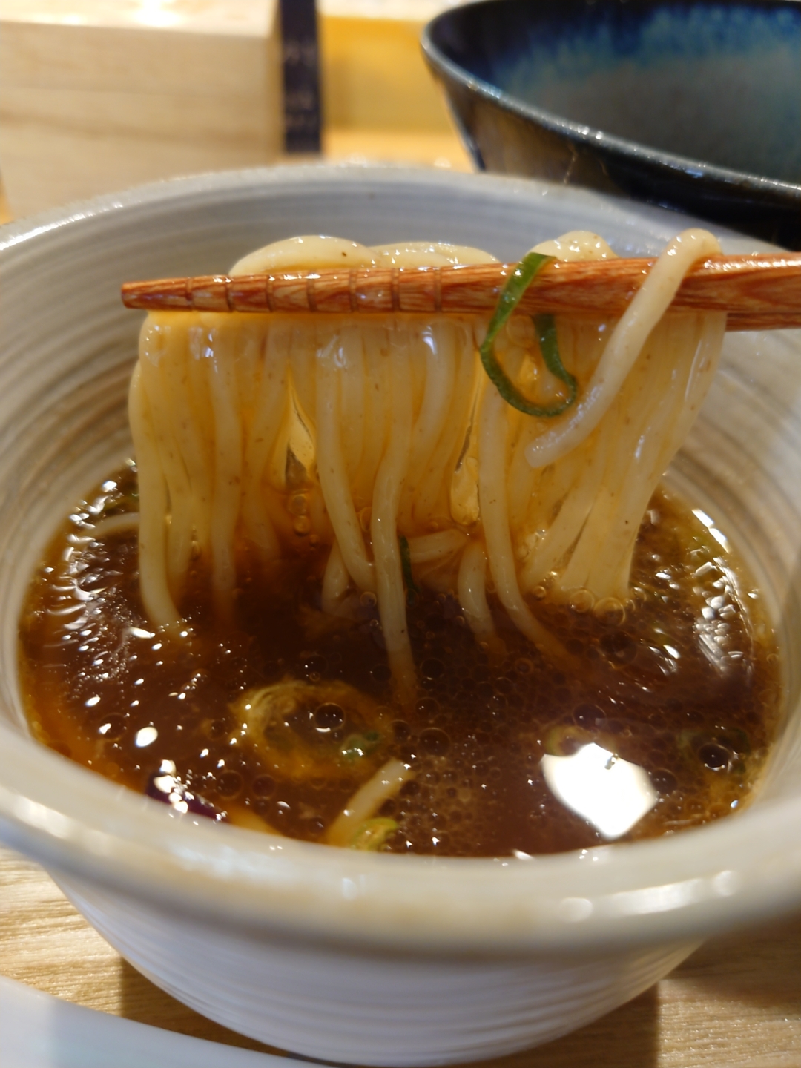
- the purple vegetable piece in broth @ 182,796 depth: 128 mm
- the noodle bundle width: 70 mm
- the chopped green onion @ 543,335 span: 18 mm
- the dark brown broth @ 458,713 length: 95 mm
